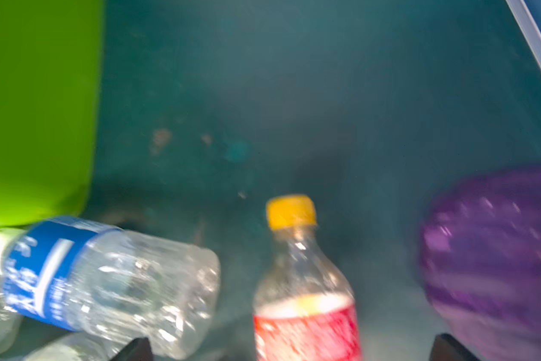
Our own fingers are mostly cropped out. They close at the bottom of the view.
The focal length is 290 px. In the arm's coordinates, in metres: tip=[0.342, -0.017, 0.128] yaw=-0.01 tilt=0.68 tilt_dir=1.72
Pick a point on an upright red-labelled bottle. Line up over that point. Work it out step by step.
Upright red-labelled bottle: at (307, 337)
Where the gripper would land: (293, 320)
Gap right in the picture: about 0.006 m
Gap up in the picture: about -0.007 m
Picture right, in the arm's axes = (cos(yaw), sin(yaw)) = (cos(-0.01), sin(-0.01)) = (1.000, -0.010)
Picture up, in the arm's axes = (-sin(yaw), cos(yaw)) = (0.010, 1.000)
Move = gap right * picture right + gap up * picture up = 0.006 * (1.000, -0.010) + (-0.007) * (0.010, 1.000) = (0.006, -0.007) m
Goal = tip + move = (0.342, -0.017) + (0.006, -0.007) = (0.348, -0.024) m
Distance to move = sqrt(0.006^2 + (-0.007)^2) = 0.009 m
Lined up before moving (within 0.02 m)? 0.009 < 0.02, so yes
